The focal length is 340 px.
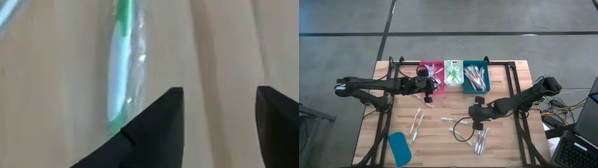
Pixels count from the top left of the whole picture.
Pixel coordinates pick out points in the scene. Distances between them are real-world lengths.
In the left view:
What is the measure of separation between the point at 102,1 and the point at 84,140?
87 mm

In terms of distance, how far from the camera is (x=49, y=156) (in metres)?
0.214

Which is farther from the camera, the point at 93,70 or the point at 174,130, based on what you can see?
the point at 93,70

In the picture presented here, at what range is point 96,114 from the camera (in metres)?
0.217

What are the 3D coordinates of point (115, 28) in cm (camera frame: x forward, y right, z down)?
(22.3, -2.1, -3.5)

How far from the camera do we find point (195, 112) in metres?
0.218

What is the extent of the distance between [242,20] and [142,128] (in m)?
0.169

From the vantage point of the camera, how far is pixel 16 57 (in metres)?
0.221

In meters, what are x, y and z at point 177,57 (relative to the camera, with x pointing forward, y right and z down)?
(0.222, 0.019, -0.017)

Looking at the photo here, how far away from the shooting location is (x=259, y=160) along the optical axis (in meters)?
0.215

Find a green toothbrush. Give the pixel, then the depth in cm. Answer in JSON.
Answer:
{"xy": [124, 7], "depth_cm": 22.5}

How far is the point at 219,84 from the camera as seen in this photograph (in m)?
0.221

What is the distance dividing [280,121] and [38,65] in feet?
0.561

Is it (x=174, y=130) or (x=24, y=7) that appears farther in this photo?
(x=24, y=7)

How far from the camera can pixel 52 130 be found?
21.6 cm

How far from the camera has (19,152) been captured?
0.214 metres

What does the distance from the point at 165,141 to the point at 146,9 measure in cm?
16.4
